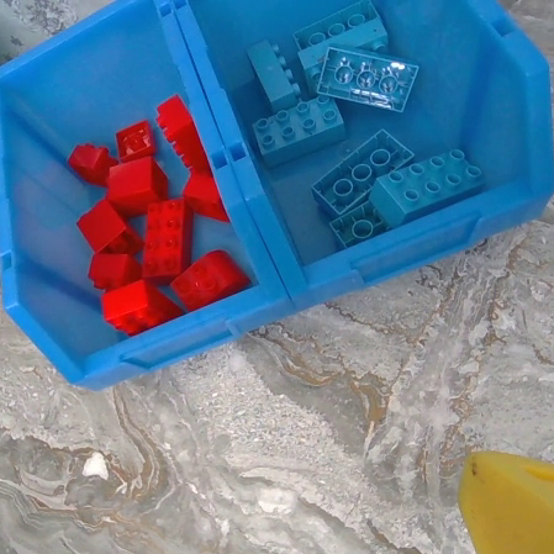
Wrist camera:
If the image were mistakenly rotated a full 360 degrees, which side of centre would the blue brick at 429,185 land on, left or right? Format: JSON Answer: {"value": "right"}
If the picture stays fixed, which way must the frame move to put the blue brick at 429,185 in the centre, right or left? Format: JSON Answer: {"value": "right"}
